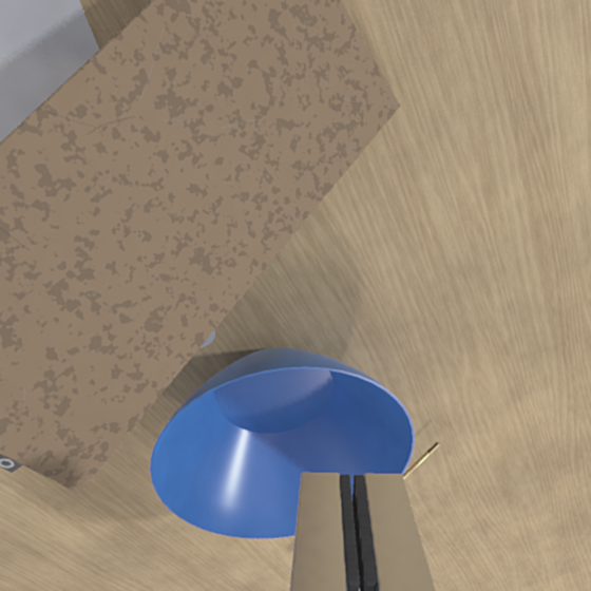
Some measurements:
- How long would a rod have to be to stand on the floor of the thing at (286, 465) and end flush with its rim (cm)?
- around 5.0 centimetres
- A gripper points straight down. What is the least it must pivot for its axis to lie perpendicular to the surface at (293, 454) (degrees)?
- around 53°
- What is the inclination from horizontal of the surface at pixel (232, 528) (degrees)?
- around 69°
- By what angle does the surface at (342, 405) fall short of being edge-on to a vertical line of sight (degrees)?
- around 37°
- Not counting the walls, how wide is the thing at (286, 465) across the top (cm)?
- around 13.3 centimetres
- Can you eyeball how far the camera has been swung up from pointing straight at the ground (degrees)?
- around 36°
